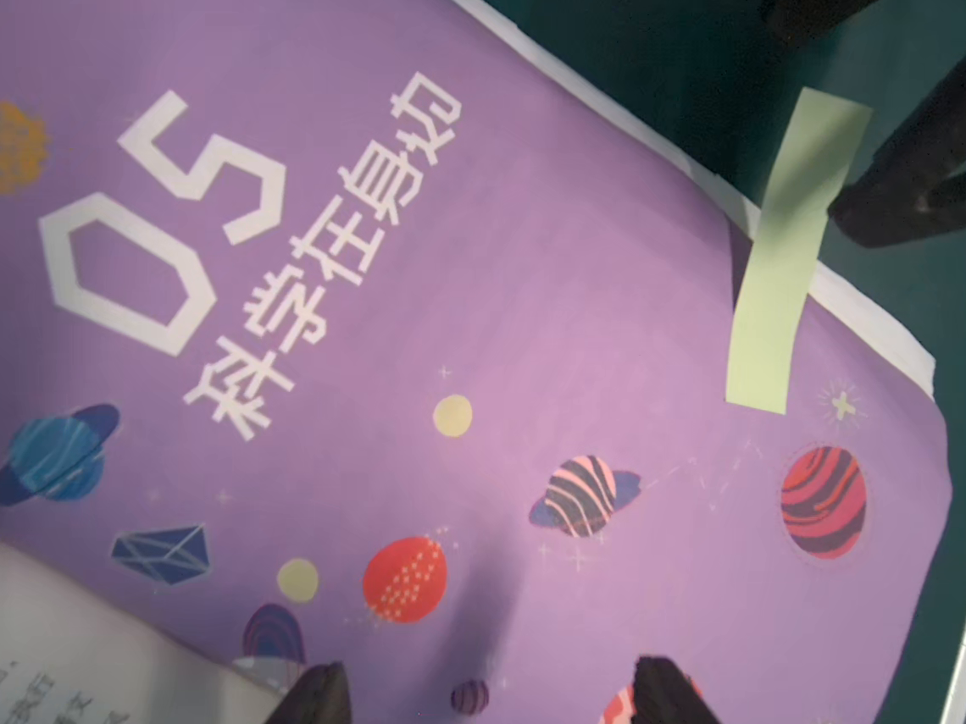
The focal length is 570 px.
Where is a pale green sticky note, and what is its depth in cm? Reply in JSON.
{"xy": [828, 122], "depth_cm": 15.1}
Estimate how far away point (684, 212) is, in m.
0.151
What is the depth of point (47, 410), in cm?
11.5
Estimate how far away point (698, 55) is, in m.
0.170
